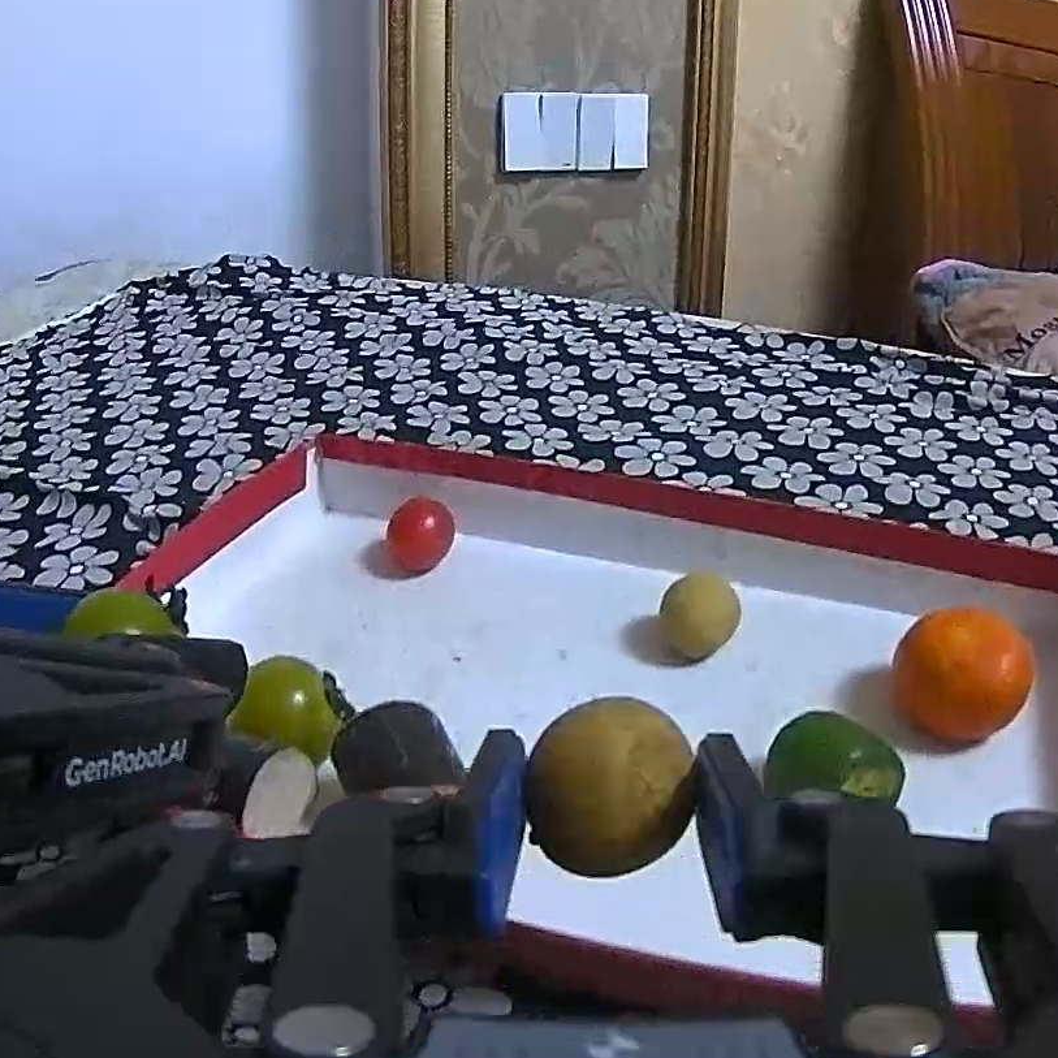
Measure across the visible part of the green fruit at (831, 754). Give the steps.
Real size ≈ 3.6 cm
Endpoints: (768, 753), (900, 757)
Size in pixels = √((900 - 768)² + (757 - 753)²) = 132 px
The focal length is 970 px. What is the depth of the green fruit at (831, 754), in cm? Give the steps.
Depth = focal length × real size / size in pixels = 970 × 3.6 / 132 = 26.5 cm
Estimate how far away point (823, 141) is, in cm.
120.8
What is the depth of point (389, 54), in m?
0.925
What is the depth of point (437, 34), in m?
0.927
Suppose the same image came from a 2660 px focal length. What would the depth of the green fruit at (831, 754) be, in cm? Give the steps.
Depth = focal length × real size / size in pixels = 2660 × 3.6 / 132 = 72.5 cm
